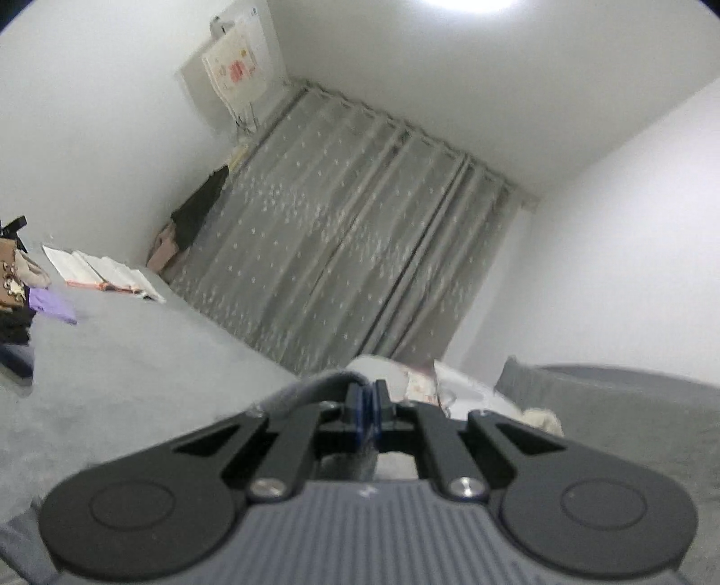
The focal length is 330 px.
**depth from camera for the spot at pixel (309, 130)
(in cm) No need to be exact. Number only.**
273

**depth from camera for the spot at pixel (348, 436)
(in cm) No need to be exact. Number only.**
9

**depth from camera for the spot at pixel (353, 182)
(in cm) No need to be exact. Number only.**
272

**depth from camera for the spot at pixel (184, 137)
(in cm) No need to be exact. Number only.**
203

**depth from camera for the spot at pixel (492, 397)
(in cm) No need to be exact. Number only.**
99

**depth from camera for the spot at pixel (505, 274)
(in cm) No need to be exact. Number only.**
281

